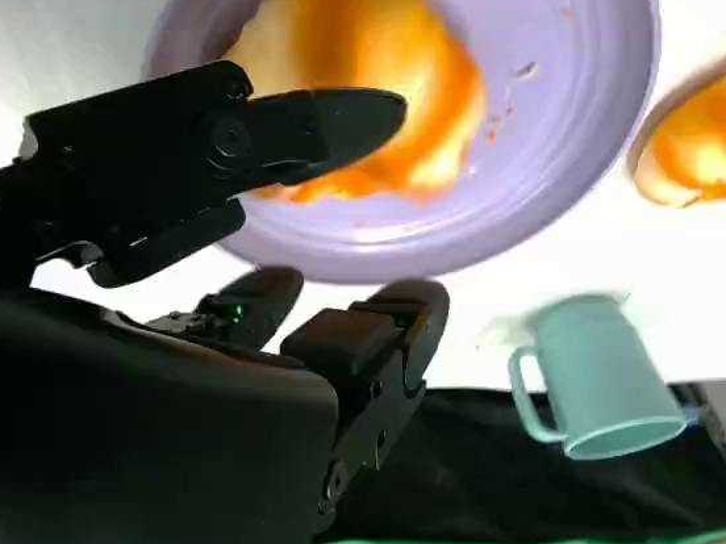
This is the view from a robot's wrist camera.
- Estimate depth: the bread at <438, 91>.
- ~17.2cm
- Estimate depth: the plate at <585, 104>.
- ~21.6cm
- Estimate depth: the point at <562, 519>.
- ~73.3cm
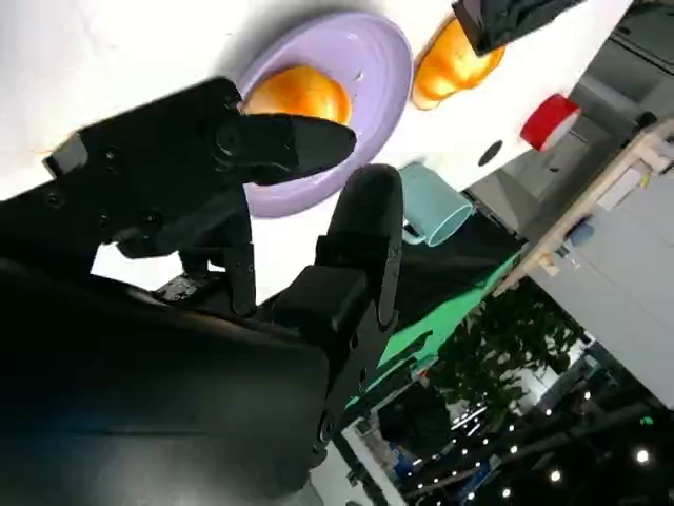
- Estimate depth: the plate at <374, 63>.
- ~34.8cm
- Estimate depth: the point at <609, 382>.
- ~425.6cm
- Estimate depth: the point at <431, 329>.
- ~111.6cm
